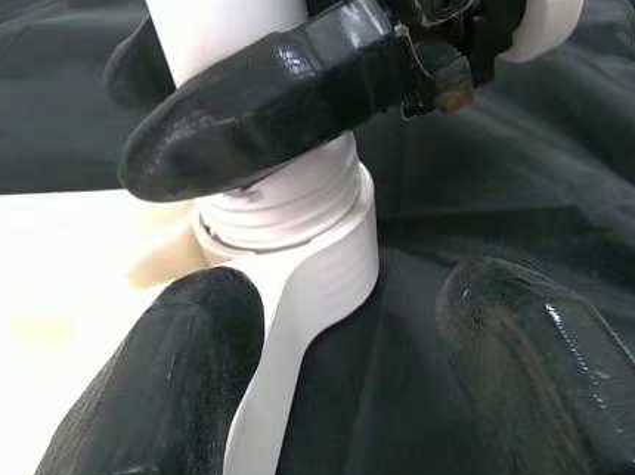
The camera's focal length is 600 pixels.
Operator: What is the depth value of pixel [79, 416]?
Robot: Roughly 6.2 cm
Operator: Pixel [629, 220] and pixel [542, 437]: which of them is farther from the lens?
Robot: Pixel [629, 220]
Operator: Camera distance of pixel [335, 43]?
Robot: Roughly 12.4 cm
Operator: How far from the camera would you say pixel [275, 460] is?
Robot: Roughly 16.9 cm
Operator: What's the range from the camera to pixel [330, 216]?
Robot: Roughly 18.4 cm
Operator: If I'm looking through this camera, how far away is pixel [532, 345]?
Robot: Roughly 6.9 cm
